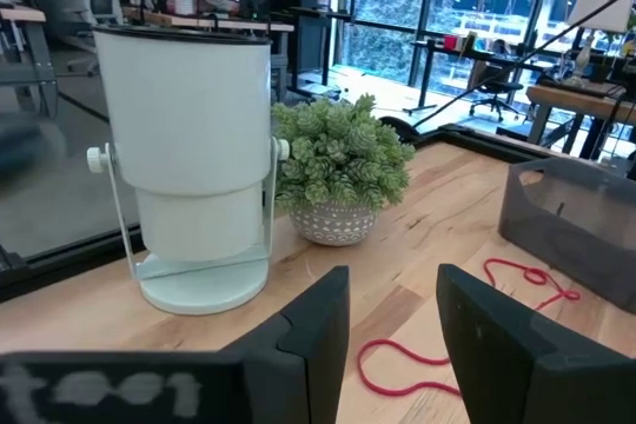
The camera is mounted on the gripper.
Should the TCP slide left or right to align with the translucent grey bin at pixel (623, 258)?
right

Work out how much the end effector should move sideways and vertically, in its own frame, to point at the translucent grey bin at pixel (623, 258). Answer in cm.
right 23.0 / down 10.0

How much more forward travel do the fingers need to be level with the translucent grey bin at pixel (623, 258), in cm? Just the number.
21.9

